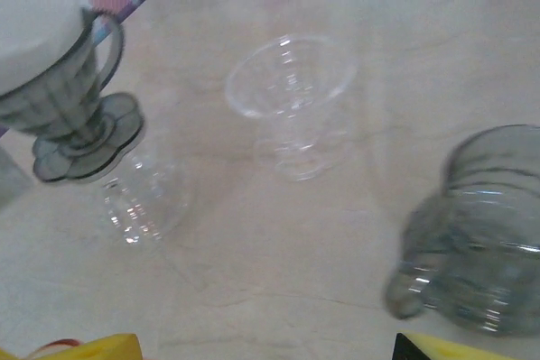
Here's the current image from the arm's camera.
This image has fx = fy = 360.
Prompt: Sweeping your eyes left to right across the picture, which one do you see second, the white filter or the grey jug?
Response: the grey jug

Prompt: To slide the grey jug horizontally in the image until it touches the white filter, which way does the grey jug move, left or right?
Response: left

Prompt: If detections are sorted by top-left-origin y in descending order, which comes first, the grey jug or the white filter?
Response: the grey jug

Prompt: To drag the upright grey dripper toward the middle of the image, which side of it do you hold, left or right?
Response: right

